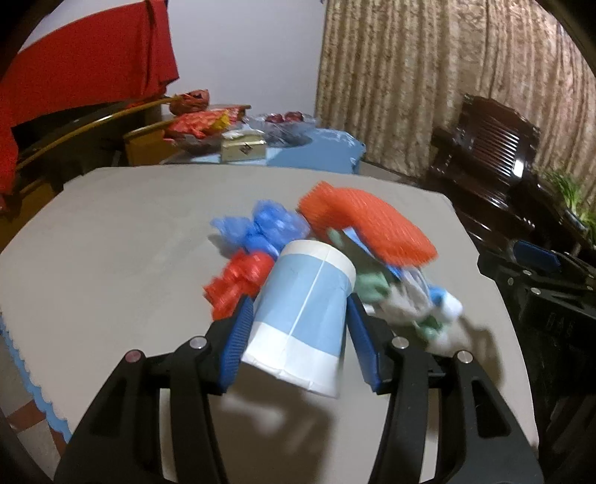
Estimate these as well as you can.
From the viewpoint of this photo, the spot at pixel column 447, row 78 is 48.8in away.
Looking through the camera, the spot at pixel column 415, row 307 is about 6.5in away.
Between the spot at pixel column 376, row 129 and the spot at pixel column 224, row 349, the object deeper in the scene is the spot at pixel column 376, row 129.
